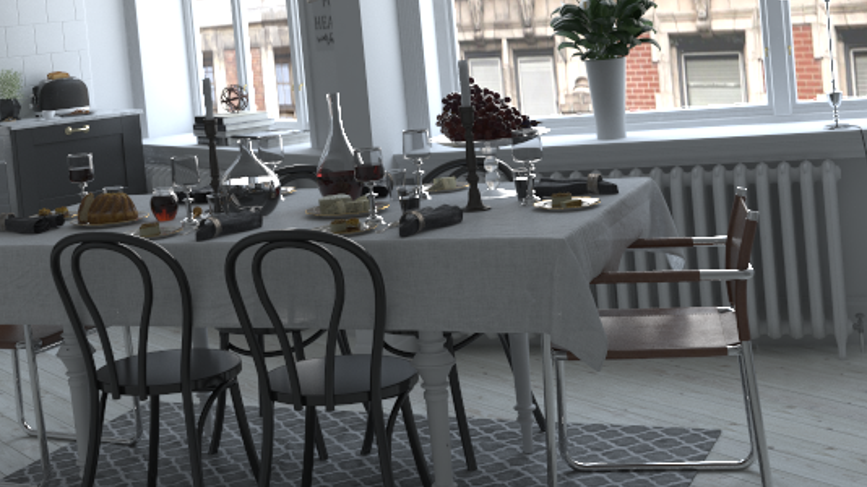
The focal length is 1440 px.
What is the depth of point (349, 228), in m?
3.934
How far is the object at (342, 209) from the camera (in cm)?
431.0
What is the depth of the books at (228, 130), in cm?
730.4
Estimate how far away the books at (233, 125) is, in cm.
729.8
